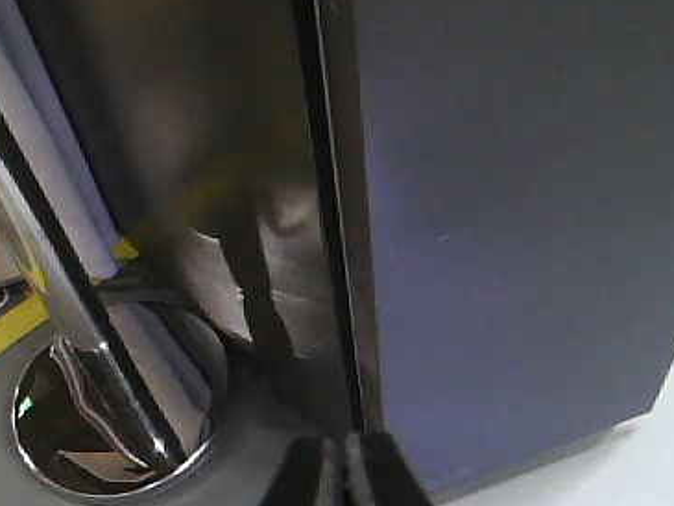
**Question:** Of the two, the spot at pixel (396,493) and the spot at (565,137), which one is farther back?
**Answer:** The spot at (565,137)

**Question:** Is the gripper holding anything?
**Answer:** No, nothing visible

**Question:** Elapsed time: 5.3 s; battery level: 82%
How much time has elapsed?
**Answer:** 5.3 s

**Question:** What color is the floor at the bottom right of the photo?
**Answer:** White or very light

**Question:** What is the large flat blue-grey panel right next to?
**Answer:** A shiny, dark metallic surface

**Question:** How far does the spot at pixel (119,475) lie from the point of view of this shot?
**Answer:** 1164 mm

